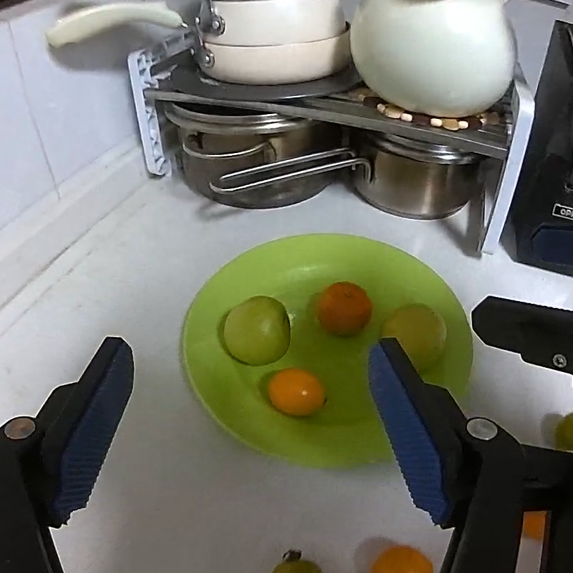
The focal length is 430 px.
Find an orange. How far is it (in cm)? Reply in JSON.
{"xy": [342, 307], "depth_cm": 31.1}
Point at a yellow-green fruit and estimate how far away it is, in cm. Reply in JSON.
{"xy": [419, 328], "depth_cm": 27.2}
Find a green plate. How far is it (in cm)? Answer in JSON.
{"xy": [291, 268], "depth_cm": 38.1}
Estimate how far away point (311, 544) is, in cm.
20.6
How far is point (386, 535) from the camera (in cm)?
20.4
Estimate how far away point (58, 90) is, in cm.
38.7
